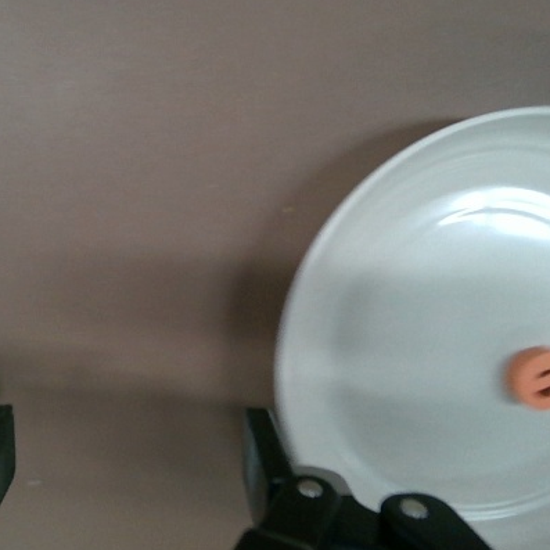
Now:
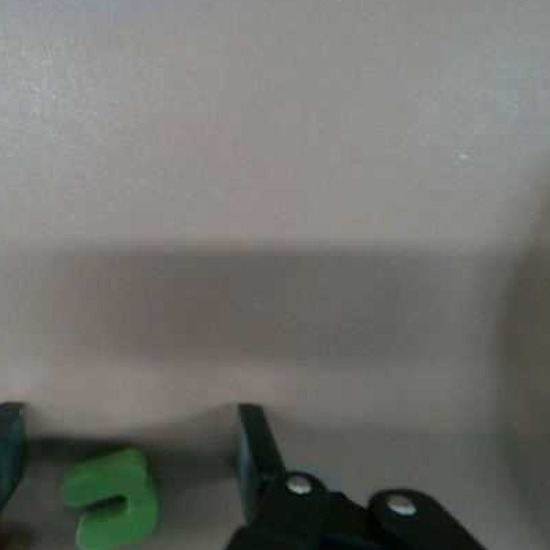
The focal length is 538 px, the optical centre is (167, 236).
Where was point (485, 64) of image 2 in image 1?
[233, 125]
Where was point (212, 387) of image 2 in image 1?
[33, 319]
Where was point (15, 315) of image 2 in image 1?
out of view
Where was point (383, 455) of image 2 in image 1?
[143, 377]
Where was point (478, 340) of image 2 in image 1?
[213, 308]
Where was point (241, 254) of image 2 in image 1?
[59, 234]
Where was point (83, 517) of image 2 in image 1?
out of view
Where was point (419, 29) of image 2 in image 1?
[190, 98]
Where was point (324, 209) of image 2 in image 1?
[116, 210]
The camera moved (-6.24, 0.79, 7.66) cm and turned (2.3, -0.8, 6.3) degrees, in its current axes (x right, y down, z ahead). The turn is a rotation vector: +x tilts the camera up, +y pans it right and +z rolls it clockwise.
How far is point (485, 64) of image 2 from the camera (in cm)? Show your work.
Same point in image 1: (233, 125)
Lens distortion: small
Without the rotation = (233, 125) rotated by (-2.3, 0.8, -6.3) degrees = (229, 140)
Parallax in x = 229 - 485 = -256 px
Pixels from centre = 229 - 167 = 62 px
Depth = (focal length * move right - pixels from centre * move ahead) / parallax = (538 * (-6.24) - 62 * 7.66) / (-256) = (-3357.12 - 474.92) / (-256) = -3832.04 / (-256) = 15.0 cm
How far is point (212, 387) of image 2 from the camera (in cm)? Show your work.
Same point in image 1: (33, 319)
Lens distortion: small
Without the rotation = (33, 319) rotated by (-2.3, 0.8, -6.3) degrees = (51, 355)
Parallax in x = 51 - 212 = -161 px
Pixels from centre = 51 - 167 = -116 px
Depth = (focal length * move right - pixels from centre * move ahead) / parallax = (538 * (-6.24) - (-116) * 7.66) / (-161) = (-3357.12 - (-888.56)) / (-161) = -2468.56 / (-161) = 15.3 cm
